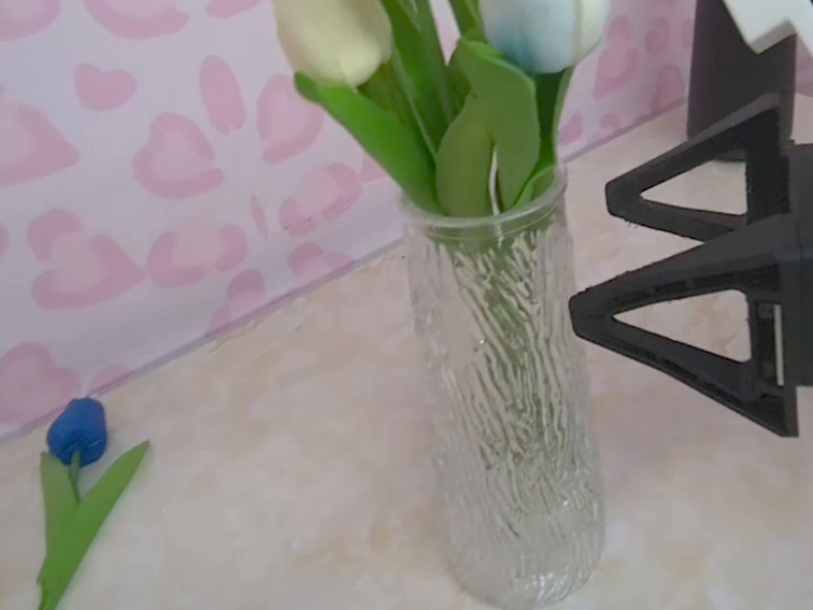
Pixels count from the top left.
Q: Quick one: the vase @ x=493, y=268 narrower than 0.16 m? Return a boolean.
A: true
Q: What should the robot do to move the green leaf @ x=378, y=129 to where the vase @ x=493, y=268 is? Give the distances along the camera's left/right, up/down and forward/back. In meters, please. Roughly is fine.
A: right by 0.04; down by 0.04; forward by 0.03
